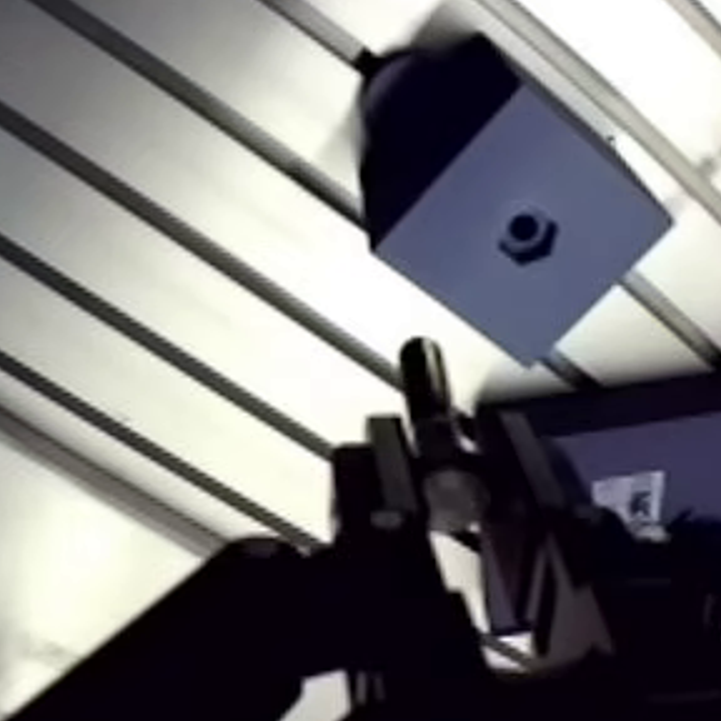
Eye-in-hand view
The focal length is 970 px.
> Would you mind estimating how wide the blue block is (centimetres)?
7.6 cm.
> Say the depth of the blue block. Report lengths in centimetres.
29.7 cm.
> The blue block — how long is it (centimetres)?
11.4 cm.
